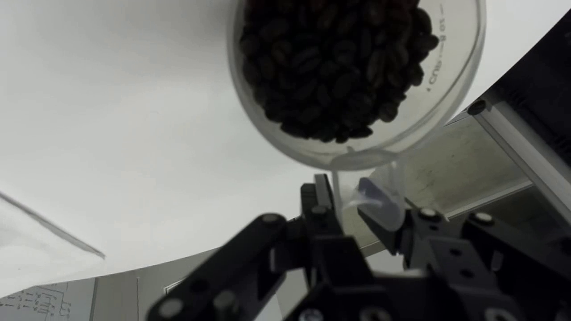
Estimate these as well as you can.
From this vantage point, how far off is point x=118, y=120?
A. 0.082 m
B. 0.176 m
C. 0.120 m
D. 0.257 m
D
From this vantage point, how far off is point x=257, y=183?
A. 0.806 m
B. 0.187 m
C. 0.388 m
C
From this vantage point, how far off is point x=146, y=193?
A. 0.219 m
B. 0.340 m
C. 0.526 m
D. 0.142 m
B
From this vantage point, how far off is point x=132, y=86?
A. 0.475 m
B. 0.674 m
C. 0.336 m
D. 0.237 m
D
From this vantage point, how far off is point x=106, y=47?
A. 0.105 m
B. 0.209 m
B
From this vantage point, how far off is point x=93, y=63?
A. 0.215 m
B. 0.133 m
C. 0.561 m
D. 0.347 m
A
